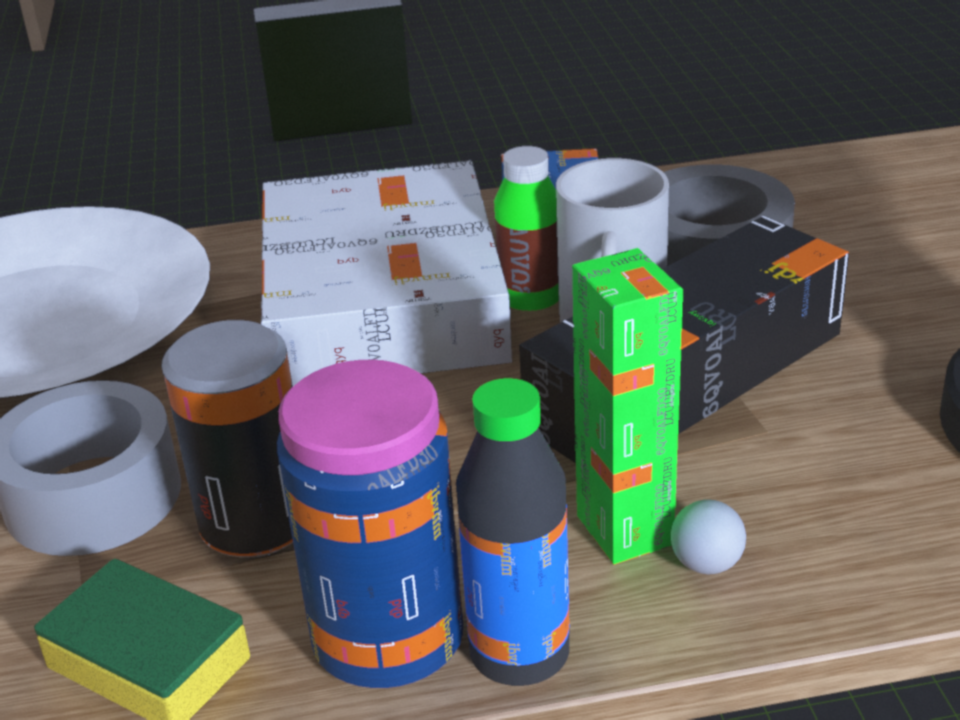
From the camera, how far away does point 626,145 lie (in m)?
3.179

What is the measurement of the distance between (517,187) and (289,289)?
0.168m

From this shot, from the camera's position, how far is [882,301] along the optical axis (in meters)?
0.957

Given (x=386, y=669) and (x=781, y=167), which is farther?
(x=781, y=167)

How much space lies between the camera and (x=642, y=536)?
2.458 ft

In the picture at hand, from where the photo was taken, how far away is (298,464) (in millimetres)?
621

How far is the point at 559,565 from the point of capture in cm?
65.5

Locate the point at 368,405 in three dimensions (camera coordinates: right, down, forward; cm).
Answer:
(-5.1, 2.1, 62.8)

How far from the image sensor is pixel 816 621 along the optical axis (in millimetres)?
710

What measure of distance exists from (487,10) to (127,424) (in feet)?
10.810

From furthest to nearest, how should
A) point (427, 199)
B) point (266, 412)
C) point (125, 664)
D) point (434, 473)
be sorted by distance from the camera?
point (427, 199) > point (266, 412) > point (125, 664) > point (434, 473)

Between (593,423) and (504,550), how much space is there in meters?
0.116

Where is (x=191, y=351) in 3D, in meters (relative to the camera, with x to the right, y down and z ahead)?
(-0.153, -0.005, 0.729)

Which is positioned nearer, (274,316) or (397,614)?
(397,614)

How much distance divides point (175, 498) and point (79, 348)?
0.191 meters

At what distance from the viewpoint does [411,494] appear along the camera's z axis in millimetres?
621

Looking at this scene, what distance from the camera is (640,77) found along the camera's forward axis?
3497 mm

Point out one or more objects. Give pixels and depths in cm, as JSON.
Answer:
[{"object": "bottle", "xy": [528, 230], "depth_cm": 93.4}]
